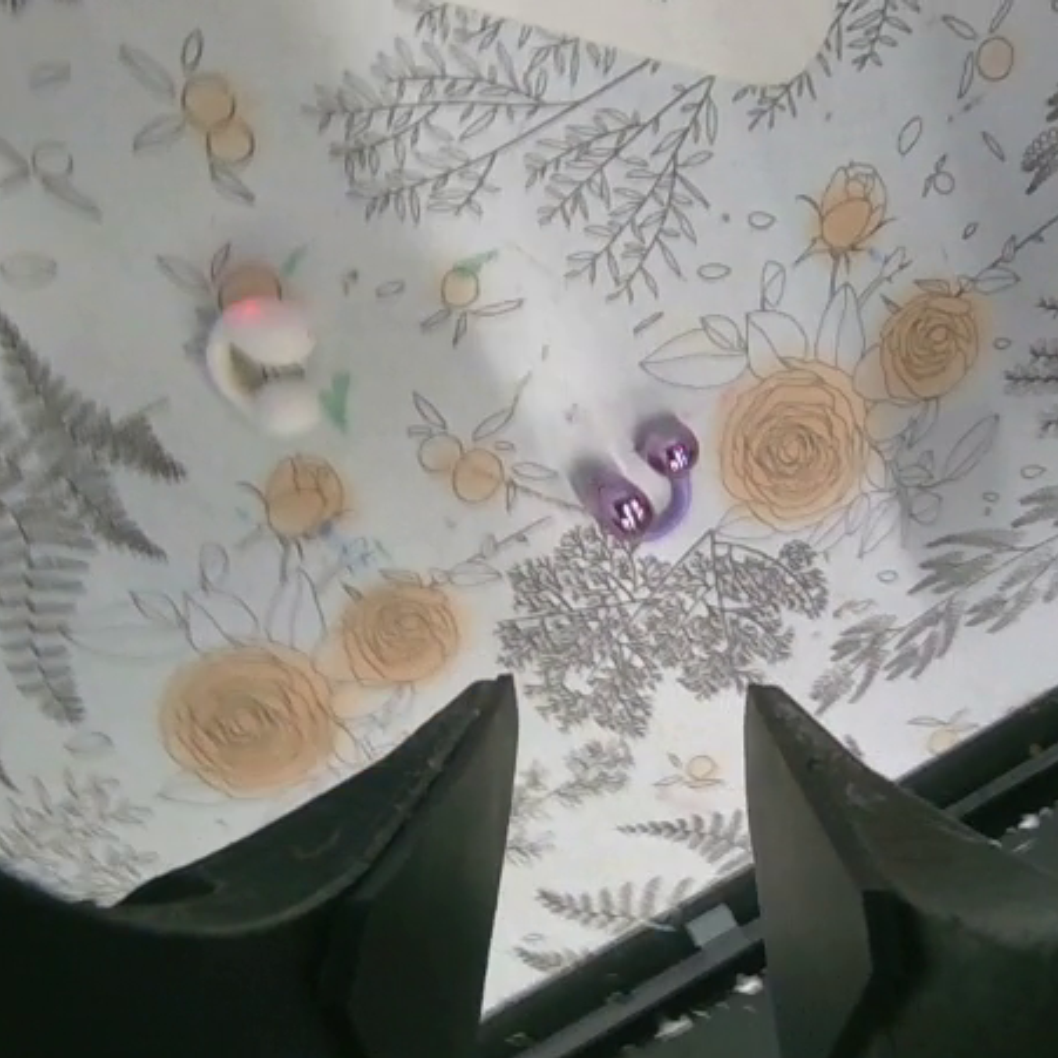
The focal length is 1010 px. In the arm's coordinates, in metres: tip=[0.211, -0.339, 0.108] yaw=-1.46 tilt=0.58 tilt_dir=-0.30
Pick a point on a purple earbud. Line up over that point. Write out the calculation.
Purple earbud: at (618, 503)
Going straight down, the gripper lands at: (525, 517)
Offset right in the picture ≈ 0.022 m
Offset up in the picture ≈ 0.003 m
Picture right, in the arm's axes = (cos(yaw), sin(yaw)) = (cos(-1.46), sin(-1.46)) = (0.111, -0.994)
Picture up, in the arm's axes = (-sin(yaw), cos(yaw)) = (0.994, 0.111)
Move = offset right × picture right + offset up × picture up = 0.022 × (0.111, -0.994) + 0.003 × (0.994, 0.111) = (0.005, -0.022) m
Goal = tip + move = (0.211, -0.339) + (0.005, -0.022) = (0.216, -0.361) m
Length of the move = √(0.005² + (-0.022)²) = 0.023 m
Lined up before the move (within 0.02 m)? 0.023 ≥ 0.02, so no
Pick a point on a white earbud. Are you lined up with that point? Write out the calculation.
White earbud: at (259, 338)
Going straight down, the gripper lands at: (525, 517)
Offset right in the picture ≈ -0.054 m
Offset up in the picture ≈ 0.044 m
Picture right, in the arm's axes = (cos(yaw), sin(yaw)) = (cos(-1.46), sin(-1.46)) = (0.111, -0.994)
Picture up, in the arm's axes = (-sin(yaw), cos(yaw)) = (0.994, 0.111)
Move = offset right × picture right + offset up × picture up = -0.054 × (0.111, -0.994) + 0.044 × (0.994, 0.111) = (0.038, 0.059) m
Goal = tip + move = (0.211, -0.339) + (0.038, 0.059) = (0.249, -0.280) m
Length of the move = √(0.038² + 0.059²) = 0.070 m
Lined up (within 0.02 m)? 0.070 ≥ 0.02, so no
